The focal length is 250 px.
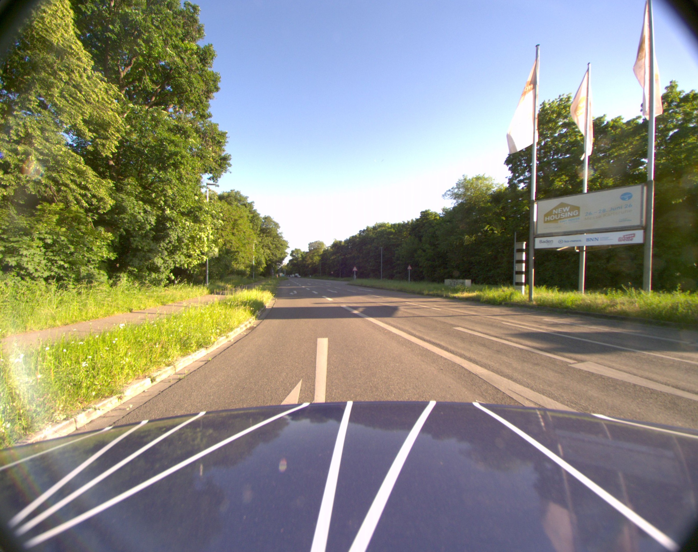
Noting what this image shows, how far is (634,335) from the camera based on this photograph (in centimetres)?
629

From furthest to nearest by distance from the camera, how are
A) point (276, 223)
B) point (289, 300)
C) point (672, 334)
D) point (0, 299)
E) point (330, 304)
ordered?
point (276, 223)
point (289, 300)
point (330, 304)
point (0, 299)
point (672, 334)

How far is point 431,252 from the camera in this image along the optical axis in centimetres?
4358

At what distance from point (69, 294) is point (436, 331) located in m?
13.2

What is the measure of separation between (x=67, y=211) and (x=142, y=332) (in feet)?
26.7

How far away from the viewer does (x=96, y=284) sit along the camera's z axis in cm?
977

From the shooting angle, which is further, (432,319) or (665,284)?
(665,284)

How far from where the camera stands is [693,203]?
64.6ft

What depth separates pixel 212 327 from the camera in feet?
21.7

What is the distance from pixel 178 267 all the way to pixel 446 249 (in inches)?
1392

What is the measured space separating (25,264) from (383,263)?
5663cm

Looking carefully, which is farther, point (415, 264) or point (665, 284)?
point (415, 264)

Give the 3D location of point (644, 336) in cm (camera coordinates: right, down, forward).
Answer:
(748, 147, 623)

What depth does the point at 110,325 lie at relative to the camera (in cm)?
759

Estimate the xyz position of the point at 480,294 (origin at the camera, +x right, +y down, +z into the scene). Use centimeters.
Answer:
(698, 83, 1321)

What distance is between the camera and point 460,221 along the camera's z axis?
36.8m

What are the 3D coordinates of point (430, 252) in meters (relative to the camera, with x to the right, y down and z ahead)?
(13.91, -4.49, 42.72)

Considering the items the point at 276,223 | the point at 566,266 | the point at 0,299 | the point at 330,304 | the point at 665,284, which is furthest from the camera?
the point at 276,223

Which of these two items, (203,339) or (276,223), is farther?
(276,223)

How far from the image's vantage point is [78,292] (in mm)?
9723

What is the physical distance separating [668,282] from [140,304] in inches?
1381

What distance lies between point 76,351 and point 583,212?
50.0 ft

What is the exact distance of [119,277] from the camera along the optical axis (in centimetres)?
1213
